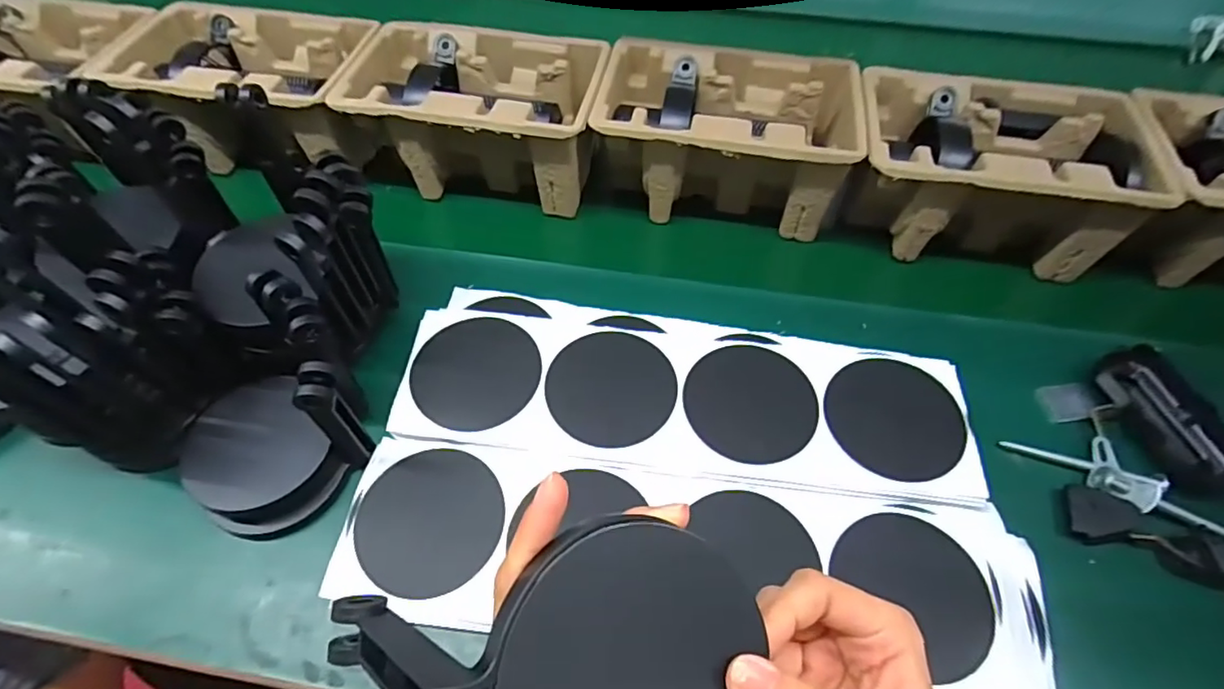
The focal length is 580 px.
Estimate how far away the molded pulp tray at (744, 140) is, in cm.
54.7
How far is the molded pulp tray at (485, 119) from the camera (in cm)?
56.9
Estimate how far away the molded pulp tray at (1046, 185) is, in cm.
52.1
